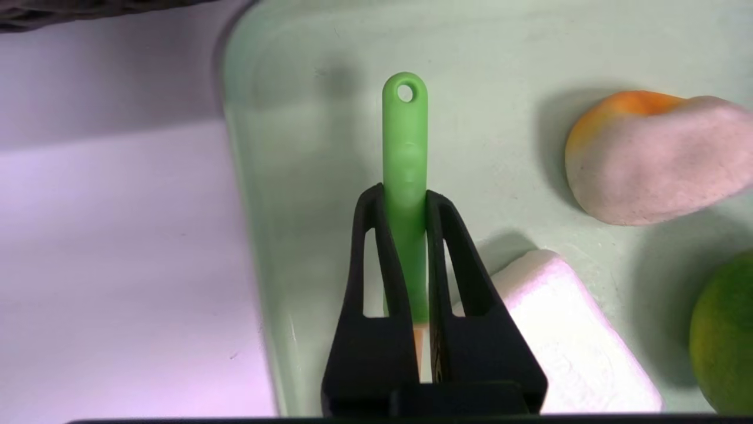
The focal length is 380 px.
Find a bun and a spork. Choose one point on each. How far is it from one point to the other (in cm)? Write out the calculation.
Bun: at (653, 155), depth ~ 12.9 cm
Spork: at (405, 135), depth ~ 13.8 cm
Offset across the image ~ 8.5 cm
Depth offset = 13.8 - 12.9 = 0.9 cm
Total distance = sqrt(offset across the image**2 + depth offset**2) = sqrt(8.5**2 + 0.9**2) = 8.5 cm
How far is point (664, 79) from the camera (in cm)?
16.7
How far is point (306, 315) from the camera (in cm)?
17.2
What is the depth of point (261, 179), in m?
0.166
